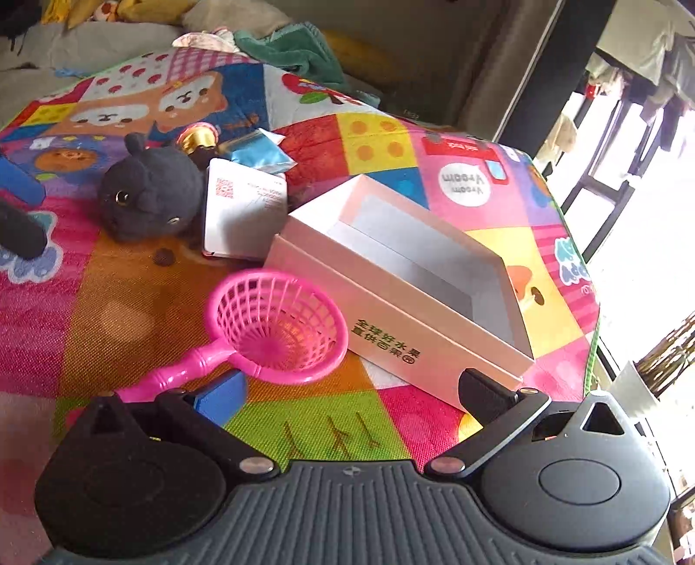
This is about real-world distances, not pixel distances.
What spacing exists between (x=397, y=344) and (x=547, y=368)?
25.1 cm

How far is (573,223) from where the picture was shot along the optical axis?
8.094ft

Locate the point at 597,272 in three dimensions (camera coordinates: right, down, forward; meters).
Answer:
(1.986, -0.184, 2.077)

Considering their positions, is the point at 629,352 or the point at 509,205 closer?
the point at 509,205

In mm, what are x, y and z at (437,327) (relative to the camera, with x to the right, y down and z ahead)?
(54, 21, 203)

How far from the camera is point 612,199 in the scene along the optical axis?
1.96m

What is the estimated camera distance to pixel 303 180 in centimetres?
41.5

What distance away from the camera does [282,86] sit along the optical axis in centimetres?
42.4

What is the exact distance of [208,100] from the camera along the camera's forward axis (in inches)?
16.80

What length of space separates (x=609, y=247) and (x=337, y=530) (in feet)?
9.46

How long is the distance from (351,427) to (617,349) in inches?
94.08

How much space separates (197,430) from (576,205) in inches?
132.21

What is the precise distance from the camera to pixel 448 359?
8.31 inches

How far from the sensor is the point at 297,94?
0.42 meters

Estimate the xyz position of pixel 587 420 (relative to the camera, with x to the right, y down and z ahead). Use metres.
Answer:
(0.062, 0.033, 0.065)

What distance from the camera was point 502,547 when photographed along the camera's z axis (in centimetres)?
3.5

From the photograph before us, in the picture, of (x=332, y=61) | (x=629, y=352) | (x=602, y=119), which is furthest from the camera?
(x=602, y=119)

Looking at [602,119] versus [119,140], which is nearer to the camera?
[119,140]

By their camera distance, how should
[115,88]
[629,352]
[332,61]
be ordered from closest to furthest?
[115,88], [332,61], [629,352]

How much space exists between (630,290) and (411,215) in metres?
2.34

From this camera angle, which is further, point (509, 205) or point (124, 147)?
point (509, 205)

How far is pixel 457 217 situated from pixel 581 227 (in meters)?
2.78

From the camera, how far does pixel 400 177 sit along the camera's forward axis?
0.42 metres
